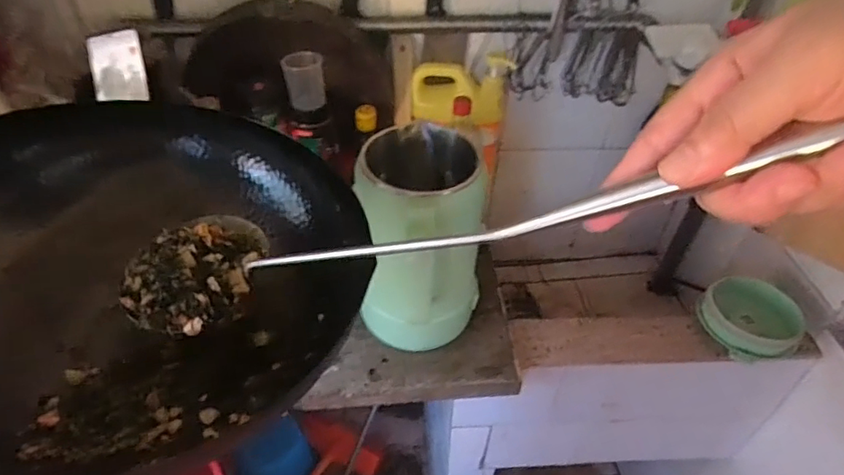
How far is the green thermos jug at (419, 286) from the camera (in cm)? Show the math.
Edge pixels: (419, 123), (419, 351)
Real size ≈ 27.9 cm
Apparent size = 351 − 123 = 228 px
Focal length ≈ 530 px
Distance = focal length × real size ÷ apparent size = 530 × 27.9 ÷ 228 = 64.9 cm
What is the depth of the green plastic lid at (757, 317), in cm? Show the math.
Edge pixels: (697, 316), (804, 317)
Real size ≈ 14.9 cm
Apparent size = √((804 − 697)² + (317 − 316)²) = 107 px
Distance = focal length × real size ÷ apparent size = 530 × 14.9 ÷ 107 = 73.8 cm
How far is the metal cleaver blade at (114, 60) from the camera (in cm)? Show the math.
Edge pixels: (111, 31), (123, 100)
Real size ≈ 9.8 cm
Apparent size = √((123 − 111)² + (100 − 31)²) = 70 px
Distance = focal length × real size ÷ apparent size = 530 × 9.8 ÷ 70 = 74.2 cm
